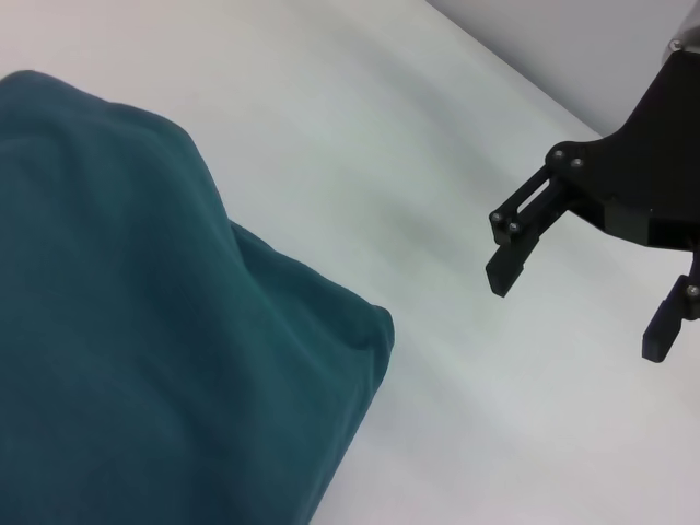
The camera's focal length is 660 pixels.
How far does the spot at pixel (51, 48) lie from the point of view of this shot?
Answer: about 39.5 centimeters
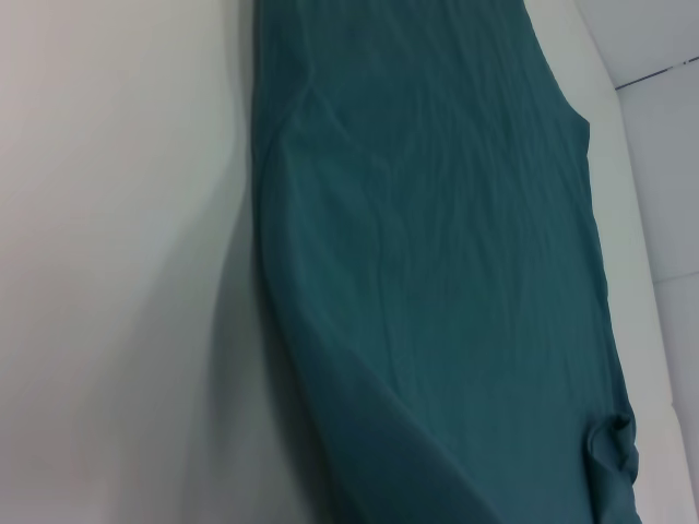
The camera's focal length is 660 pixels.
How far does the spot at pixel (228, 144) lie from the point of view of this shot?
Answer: about 24.3 centimeters
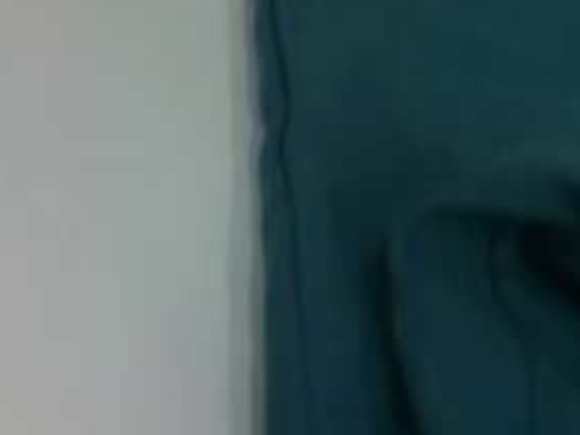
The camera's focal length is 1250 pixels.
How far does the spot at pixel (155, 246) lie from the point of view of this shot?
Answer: about 24.6 centimeters
